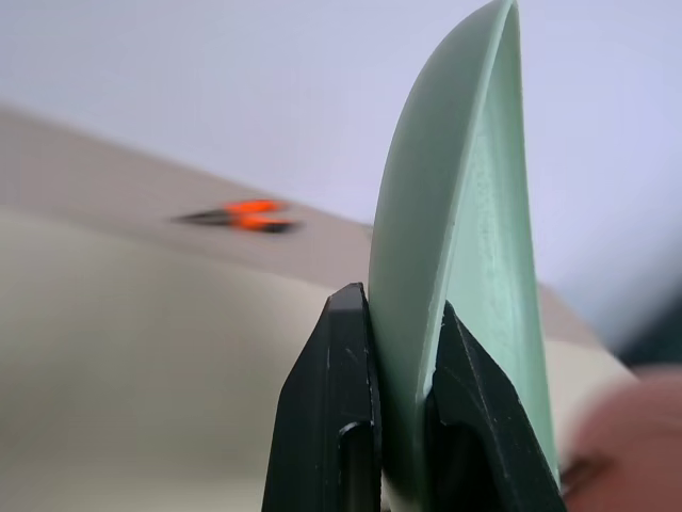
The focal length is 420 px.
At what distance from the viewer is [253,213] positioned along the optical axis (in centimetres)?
52.1

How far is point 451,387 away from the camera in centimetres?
6.0

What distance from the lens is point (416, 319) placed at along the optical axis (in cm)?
6.4

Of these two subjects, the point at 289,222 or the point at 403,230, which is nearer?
the point at 403,230

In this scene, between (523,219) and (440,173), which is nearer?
(440,173)

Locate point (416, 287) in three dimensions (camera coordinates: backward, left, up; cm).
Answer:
(-6.5, -1.2, -0.5)

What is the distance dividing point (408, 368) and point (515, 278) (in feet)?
0.554

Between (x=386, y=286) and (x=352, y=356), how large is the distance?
0.014m

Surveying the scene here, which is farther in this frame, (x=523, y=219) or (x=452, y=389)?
(x=523, y=219)

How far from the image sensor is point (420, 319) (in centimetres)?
6.4

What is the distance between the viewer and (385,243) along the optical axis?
0.075 meters

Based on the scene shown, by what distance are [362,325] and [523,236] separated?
16.7 cm

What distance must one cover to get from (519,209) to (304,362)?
0.173m

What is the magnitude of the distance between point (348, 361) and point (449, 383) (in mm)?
15

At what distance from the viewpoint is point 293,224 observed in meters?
0.569

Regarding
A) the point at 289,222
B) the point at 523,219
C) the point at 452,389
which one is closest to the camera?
the point at 452,389

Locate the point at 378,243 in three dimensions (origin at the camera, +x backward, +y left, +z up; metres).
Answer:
(-0.077, -0.007, 0.003)

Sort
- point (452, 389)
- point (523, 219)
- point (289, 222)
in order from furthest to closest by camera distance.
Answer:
1. point (289, 222)
2. point (523, 219)
3. point (452, 389)

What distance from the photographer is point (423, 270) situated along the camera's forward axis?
65 mm

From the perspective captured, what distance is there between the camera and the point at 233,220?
0.497 metres

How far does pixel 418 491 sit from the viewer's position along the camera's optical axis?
0.201 feet

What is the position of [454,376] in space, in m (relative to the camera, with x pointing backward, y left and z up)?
(-0.061, -0.017, -0.017)
